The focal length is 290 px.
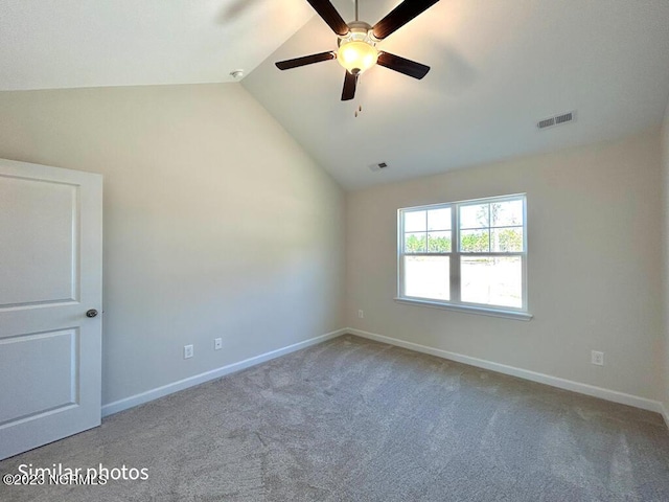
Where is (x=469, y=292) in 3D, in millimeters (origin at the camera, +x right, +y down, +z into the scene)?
(1639, 500, 3523)

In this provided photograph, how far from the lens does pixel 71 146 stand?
224 centimetres

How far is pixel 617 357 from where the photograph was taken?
8.46ft

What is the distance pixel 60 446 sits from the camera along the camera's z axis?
1993 mm

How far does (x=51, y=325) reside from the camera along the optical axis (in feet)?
6.67

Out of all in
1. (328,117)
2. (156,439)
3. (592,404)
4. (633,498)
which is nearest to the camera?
(633,498)

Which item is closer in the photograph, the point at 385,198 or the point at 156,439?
the point at 156,439

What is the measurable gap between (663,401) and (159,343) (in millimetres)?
4288

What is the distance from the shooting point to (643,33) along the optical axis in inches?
73.2

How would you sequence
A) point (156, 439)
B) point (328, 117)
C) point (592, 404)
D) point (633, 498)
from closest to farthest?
1. point (633, 498)
2. point (156, 439)
3. point (592, 404)
4. point (328, 117)

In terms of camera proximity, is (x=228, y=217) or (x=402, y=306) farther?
(x=402, y=306)

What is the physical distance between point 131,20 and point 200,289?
2165 mm

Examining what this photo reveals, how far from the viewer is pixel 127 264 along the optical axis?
251 cm

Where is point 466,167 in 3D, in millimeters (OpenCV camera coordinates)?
(1572, -988, 3459)

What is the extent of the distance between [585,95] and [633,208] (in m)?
1.06

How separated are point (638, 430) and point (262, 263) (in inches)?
143

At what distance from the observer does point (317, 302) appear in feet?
13.9

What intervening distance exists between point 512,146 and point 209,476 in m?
3.74

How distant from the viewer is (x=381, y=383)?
2963 mm

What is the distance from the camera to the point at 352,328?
184 inches

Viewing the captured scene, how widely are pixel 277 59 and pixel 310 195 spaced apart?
1.72 m

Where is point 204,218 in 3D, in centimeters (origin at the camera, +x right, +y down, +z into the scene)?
(-135, -34, 302)

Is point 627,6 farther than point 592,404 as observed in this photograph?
No
